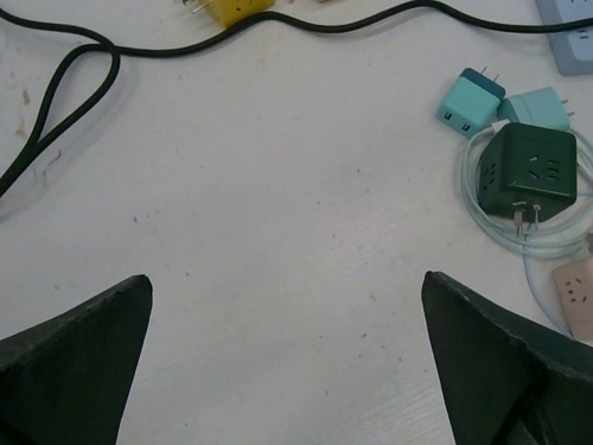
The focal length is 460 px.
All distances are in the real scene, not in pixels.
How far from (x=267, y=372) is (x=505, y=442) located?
0.895 ft

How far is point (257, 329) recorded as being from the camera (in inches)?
14.03

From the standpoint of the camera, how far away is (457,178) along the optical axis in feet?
1.265

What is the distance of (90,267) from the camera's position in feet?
1.214

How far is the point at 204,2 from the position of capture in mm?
412

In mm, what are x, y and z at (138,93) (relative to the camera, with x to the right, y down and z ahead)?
(-140, -114, 408)

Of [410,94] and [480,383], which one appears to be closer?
[480,383]

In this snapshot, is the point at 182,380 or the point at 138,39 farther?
the point at 138,39

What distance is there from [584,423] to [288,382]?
0.298 meters

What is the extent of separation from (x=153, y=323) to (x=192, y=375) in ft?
0.162

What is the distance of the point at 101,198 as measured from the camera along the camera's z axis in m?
0.384

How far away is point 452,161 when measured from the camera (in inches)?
15.33

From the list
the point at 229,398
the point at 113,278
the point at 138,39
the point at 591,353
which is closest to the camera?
the point at 591,353

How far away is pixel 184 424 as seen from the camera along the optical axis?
0.340 metres

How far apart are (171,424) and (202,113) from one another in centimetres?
24.9

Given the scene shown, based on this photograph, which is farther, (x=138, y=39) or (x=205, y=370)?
(x=138, y=39)

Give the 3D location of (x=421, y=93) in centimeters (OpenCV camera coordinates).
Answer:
(11.2, -11.6, 40.6)

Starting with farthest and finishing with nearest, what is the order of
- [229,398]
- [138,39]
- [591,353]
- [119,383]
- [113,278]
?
[138,39] > [113,278] > [229,398] > [119,383] > [591,353]

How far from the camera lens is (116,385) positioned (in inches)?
4.81

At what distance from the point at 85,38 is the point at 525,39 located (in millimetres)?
412

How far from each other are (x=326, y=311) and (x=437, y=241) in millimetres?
106

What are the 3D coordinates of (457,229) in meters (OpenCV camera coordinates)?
(0.132, 0.006, 0.374)

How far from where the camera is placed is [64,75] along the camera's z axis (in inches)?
16.28
